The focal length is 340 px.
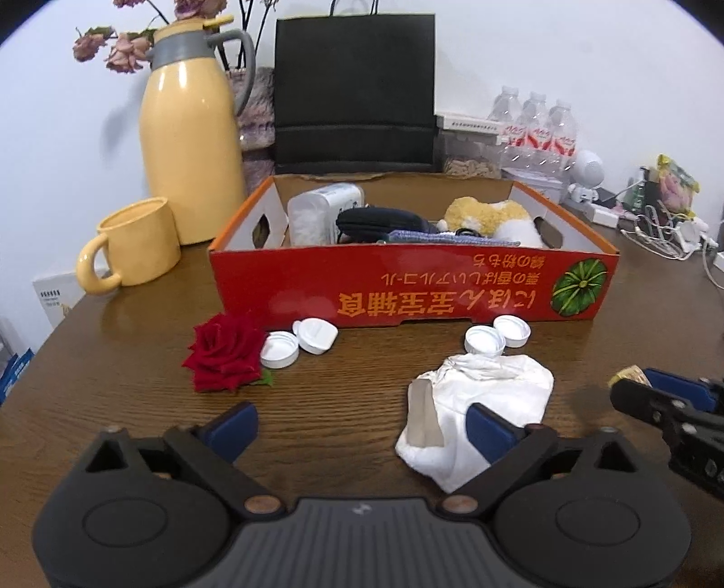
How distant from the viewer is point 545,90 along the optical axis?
48.2 centimetres

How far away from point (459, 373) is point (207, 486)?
167 mm

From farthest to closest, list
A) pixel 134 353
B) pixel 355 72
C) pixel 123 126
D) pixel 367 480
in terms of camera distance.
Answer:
pixel 123 126 → pixel 355 72 → pixel 134 353 → pixel 367 480

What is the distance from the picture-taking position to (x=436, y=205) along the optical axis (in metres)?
0.419

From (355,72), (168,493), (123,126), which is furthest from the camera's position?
(123,126)

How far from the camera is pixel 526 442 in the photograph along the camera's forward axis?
84 mm

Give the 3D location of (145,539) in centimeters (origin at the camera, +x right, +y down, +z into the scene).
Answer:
(-3.9, 3.8, 4.1)

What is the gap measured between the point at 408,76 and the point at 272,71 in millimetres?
220

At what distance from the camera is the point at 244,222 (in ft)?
0.898

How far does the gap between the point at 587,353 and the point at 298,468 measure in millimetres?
234

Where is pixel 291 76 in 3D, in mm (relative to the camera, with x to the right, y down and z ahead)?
(-112, -393, 411)

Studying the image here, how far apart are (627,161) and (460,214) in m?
0.631

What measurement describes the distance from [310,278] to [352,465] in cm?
12.3

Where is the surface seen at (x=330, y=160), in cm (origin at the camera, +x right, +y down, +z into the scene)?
(-5.3, -26.9, 49.6)

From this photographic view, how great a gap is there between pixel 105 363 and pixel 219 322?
0.134 metres

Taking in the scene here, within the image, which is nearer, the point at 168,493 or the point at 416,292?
the point at 168,493

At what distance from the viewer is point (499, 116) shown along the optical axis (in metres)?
0.499

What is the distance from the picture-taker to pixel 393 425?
187 mm

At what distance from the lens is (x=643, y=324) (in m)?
0.262

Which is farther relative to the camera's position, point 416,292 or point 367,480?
point 416,292

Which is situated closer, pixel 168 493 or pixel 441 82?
pixel 168 493

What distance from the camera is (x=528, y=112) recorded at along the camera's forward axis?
498mm

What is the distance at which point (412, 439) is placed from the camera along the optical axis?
166mm
